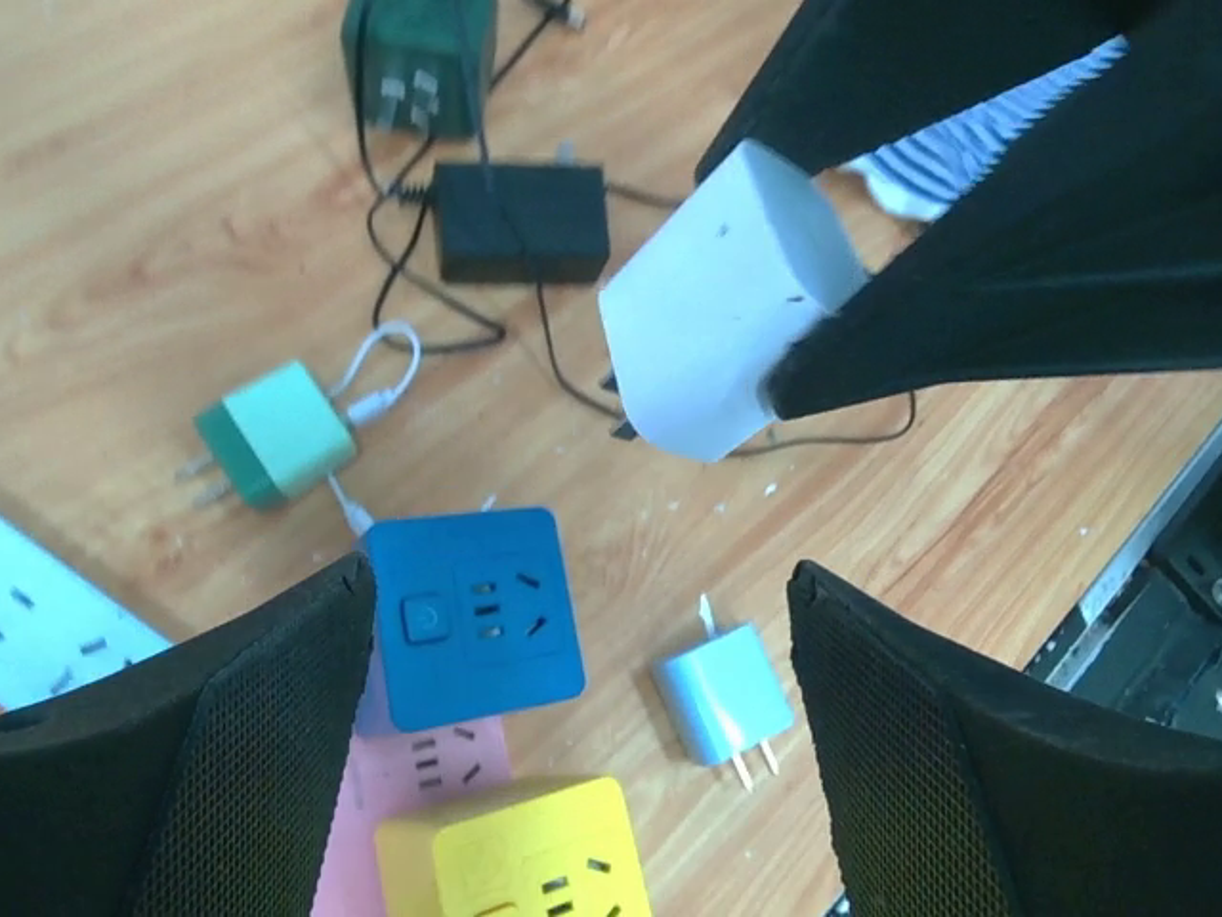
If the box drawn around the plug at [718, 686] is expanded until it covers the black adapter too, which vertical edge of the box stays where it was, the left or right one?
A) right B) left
A) right

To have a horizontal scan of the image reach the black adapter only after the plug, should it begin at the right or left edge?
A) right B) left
A) right

